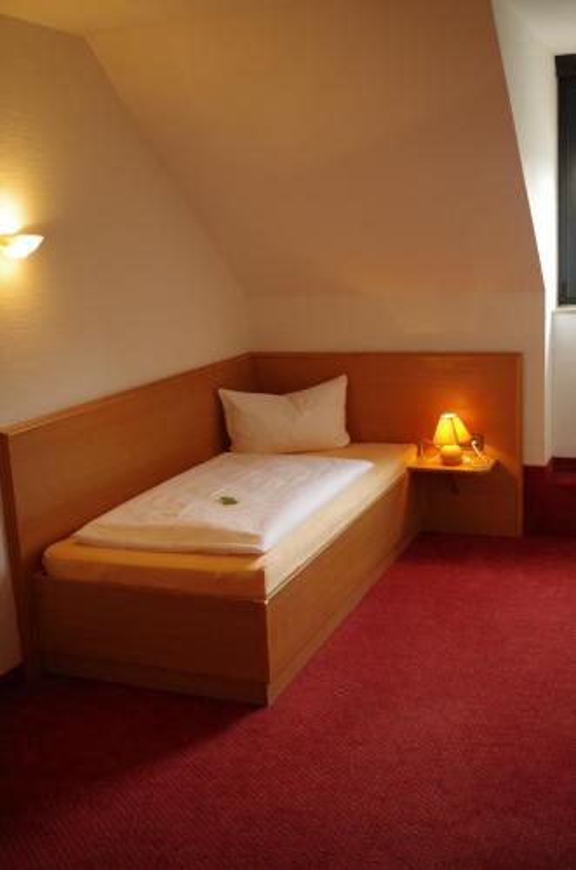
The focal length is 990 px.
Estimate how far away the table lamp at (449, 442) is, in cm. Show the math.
Opposite edges: (451, 412), (451, 466)
Physical size ≈ 23.6 cm
Size in the image = 466 - 412 = 54 px
Distance from the camera = focal length * physical size / size in the image = 990 * 23.6 / 54 = 432.7 cm
